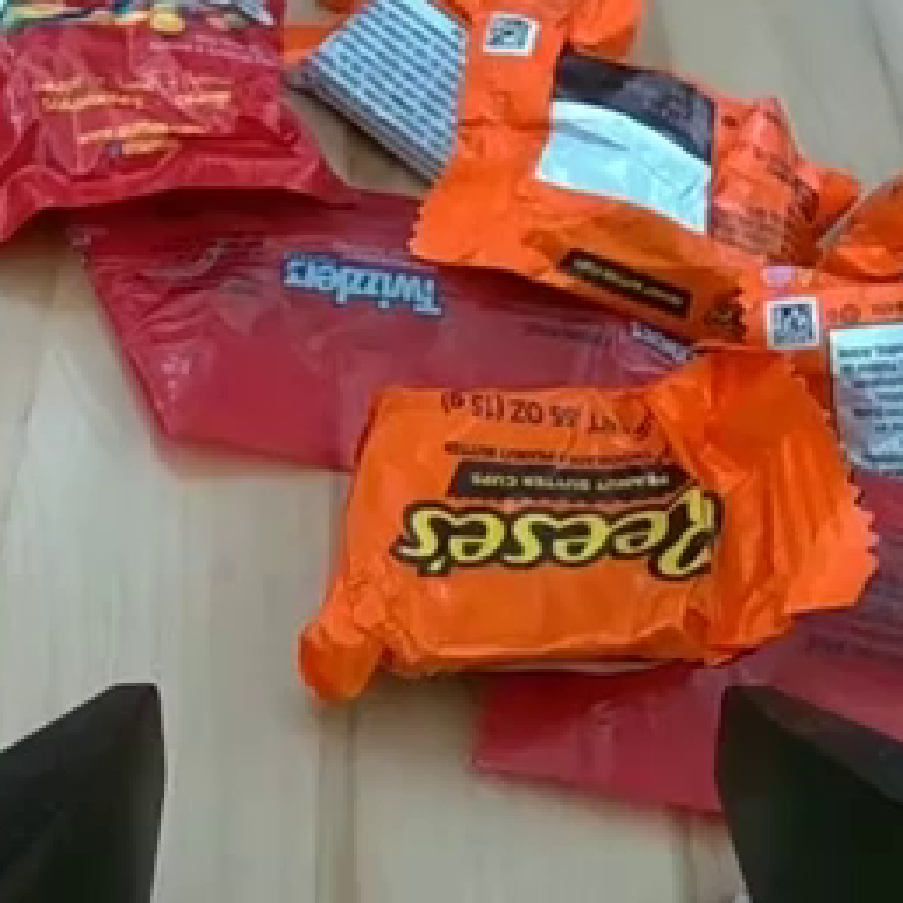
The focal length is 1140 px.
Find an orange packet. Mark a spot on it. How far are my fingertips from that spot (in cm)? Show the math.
Where the fingertips would meet: at (462, 741), depth: about 11.0 cm
Orange packet: at (582, 526), depth: about 15.4 cm
Ahead = object depth - fingertip depth = 15.4 - 11.0 = 4.4 cm
Right of the fingertips: about 2.0 cm
Down from the fingertips: about -2.1 cm
Straight-line distance = sqrt(ahead^2 + right^2 + down^2) = sqrt(4.4^2 + 2.0^2 + (-2.1)^2) = 5.3 cm
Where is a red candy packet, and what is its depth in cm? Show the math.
Location: (271, 302)
Edge pixels: (123, 344), (612, 315)
Apparent span = sqrt((612 - 123)^2 + (344 - 315)^2) = 490 px
Physical span: about 7.8 cm
Distance = focal length * physical span / apparent span = 1140 * 7.8 / 490 = 18.1 cm
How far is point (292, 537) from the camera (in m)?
0.166
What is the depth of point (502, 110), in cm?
18.4
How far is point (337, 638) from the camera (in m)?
0.143
